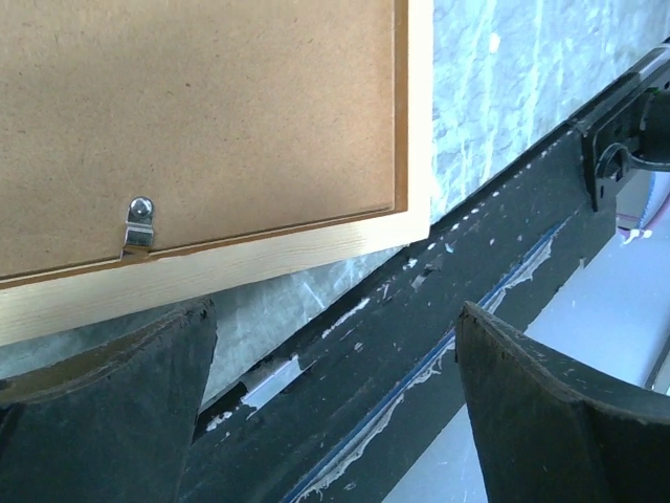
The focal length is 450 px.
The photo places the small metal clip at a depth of 138 mm.
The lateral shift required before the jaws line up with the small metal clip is 59 mm left.
